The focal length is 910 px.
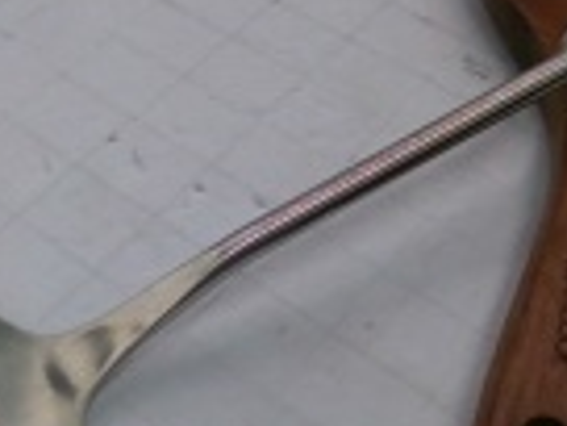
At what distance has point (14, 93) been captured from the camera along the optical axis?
220 mm

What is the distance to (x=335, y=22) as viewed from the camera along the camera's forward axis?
0.819 feet

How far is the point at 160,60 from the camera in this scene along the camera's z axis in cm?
23.3

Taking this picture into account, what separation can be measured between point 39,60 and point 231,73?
1.92 inches

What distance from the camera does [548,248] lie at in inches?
7.50

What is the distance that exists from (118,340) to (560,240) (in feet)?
0.302

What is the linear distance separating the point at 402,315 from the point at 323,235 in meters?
0.025

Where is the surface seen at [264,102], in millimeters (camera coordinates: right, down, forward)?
(-5, -27, 227)

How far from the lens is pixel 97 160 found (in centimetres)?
20.9

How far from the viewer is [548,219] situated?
0.648 ft

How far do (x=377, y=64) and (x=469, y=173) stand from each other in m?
0.041

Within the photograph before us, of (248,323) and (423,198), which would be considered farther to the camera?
(423,198)

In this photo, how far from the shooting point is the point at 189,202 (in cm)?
20.4

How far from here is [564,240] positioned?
191mm

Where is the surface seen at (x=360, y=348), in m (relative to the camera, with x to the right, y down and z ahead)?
(0.015, 0.028, 0.184)

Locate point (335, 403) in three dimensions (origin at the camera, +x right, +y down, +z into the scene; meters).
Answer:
(0.010, 0.037, 0.175)

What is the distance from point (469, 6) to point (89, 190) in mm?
120

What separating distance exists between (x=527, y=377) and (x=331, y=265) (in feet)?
0.158

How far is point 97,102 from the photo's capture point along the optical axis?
22.2cm
